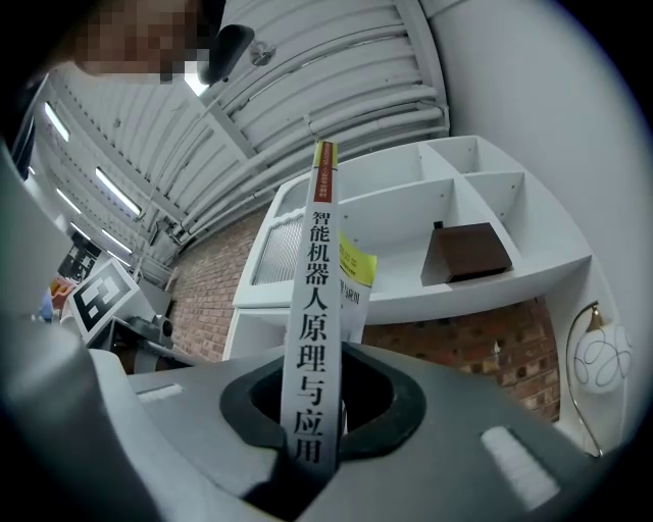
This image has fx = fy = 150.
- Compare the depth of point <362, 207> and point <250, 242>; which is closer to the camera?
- Point <362, 207>, it seems.
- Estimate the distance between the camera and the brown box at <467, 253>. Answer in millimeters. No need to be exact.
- Looks like 208 millimeters.
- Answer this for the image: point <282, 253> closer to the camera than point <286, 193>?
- yes
